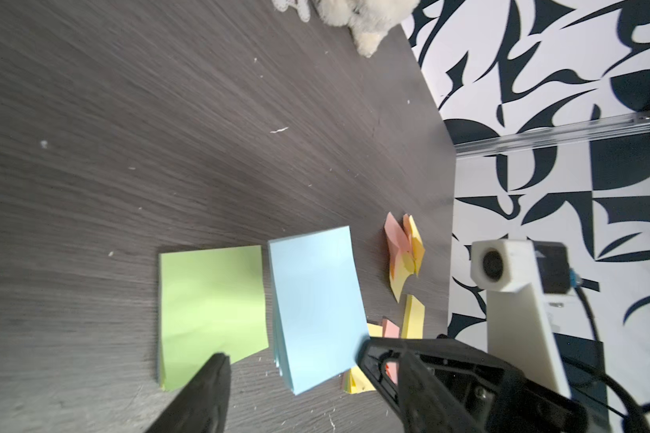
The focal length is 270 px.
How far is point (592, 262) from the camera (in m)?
0.622
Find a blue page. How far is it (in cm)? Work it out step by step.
Location: (320, 322)
Opposite edges: (301, 235), (328, 378)
Apparent span = sqrt((328 - 301)**2 + (378 - 235)**2) = 146 px
Physical span ~ 7.6 cm
Depth = focal length * physical span / apparent span = 270 * 7.6 / 146 = 14.1 cm
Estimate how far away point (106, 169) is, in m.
0.142
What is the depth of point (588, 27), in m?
0.473
